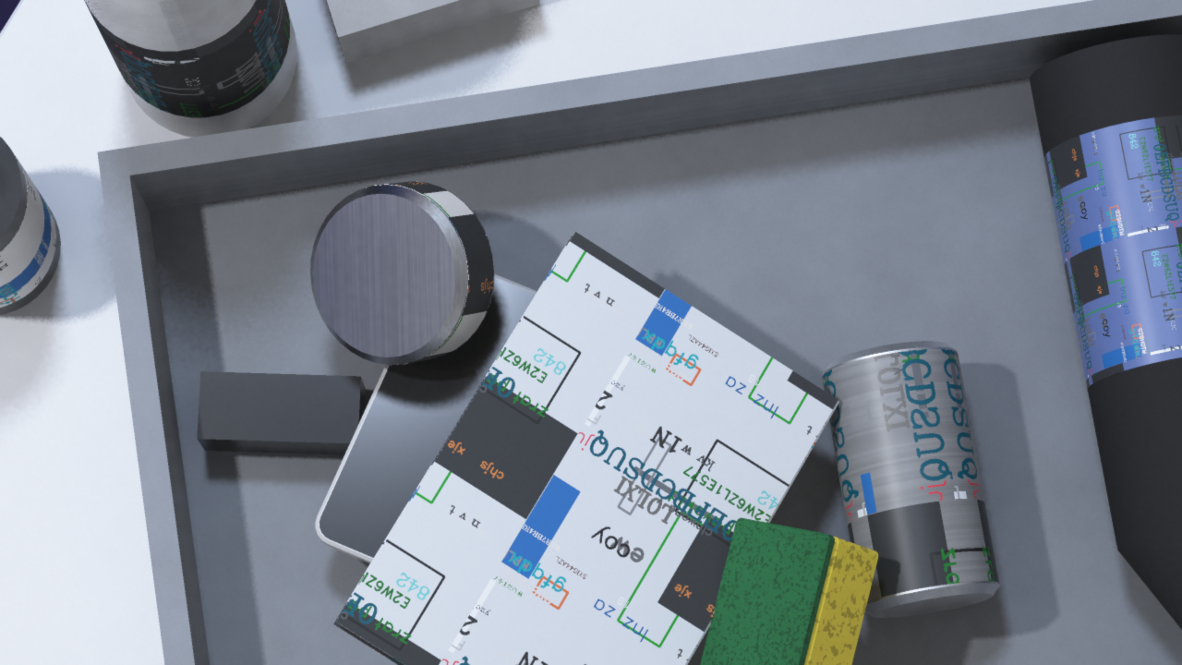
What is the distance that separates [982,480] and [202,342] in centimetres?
38.7

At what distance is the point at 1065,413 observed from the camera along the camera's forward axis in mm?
1755

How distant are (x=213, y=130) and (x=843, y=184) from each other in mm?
312

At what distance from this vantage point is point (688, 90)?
1.717 m

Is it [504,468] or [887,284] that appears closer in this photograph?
[504,468]

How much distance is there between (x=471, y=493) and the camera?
1.654 meters

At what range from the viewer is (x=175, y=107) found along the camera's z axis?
1.736 metres

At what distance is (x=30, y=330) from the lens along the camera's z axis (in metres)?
1.771

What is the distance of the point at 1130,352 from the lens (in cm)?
168.1

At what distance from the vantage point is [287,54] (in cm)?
176.1

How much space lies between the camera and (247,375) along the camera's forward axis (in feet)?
5.673

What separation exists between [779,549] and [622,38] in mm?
296

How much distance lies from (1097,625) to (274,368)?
0.419m

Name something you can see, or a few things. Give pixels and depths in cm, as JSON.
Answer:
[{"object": "can", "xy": [402, 272], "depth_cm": 168.2}]

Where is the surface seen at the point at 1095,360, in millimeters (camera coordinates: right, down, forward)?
(238, 13, 1699)

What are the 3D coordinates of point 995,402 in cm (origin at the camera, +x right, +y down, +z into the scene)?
(19.8, 3.4, 175.7)
